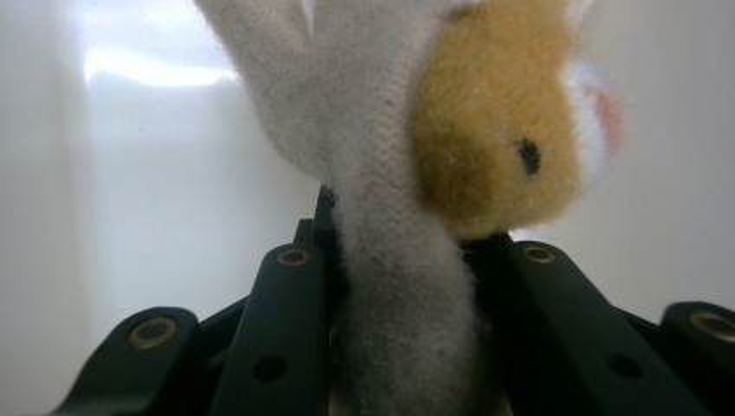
The distance from the camera to point (455, 77) comes out to 66 millimeters.
The Euclidean distance from point (111, 99) to point (309, 205) measures 84 millimeters.
Of point (129, 139) and point (550, 236), the camera is closer to point (129, 139).
Of point (337, 330) and point (111, 99), the shallower in depth is point (337, 330).
Measured from the camera, point (123, 290) is 139 millimeters away.
distance from point (337, 330) to point (550, 236) is roughly 141 millimeters
Looking through the camera, point (309, 205) is about 155 millimeters away.
The distance of point (455, 77) from point (129, 139) is about 129 millimeters.
